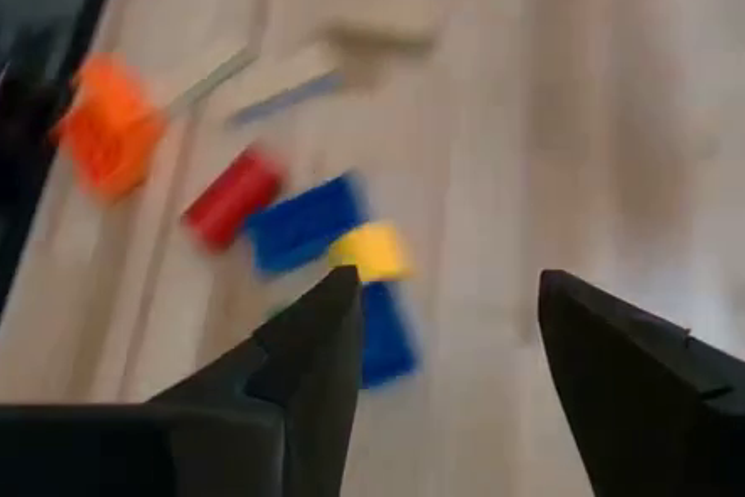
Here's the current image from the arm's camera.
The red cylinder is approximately 2.7cm in width.
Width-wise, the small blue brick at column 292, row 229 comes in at 3.5cm.
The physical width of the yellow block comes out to 3.7cm.
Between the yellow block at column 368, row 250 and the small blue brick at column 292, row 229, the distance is 4.4cm.
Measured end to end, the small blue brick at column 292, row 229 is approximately 6.1cm.
